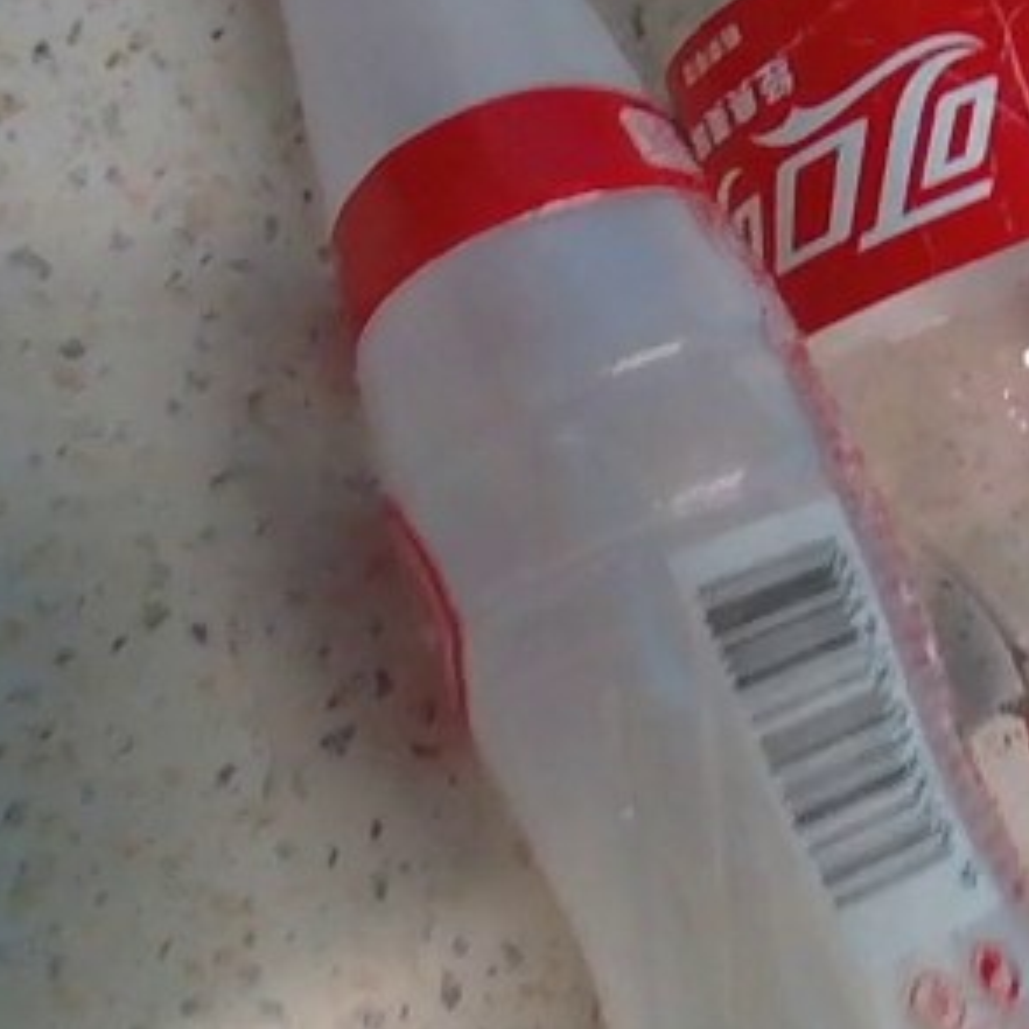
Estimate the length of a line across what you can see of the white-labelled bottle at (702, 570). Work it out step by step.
Real size ~ 4.6 cm
Edges: (455, 676), (848, 508)
Size in the image = sqrt((848 - 455)**2 + (676 - 508)**2) = 427 px
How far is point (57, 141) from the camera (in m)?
0.158
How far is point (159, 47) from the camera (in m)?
0.168
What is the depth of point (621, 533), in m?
0.137
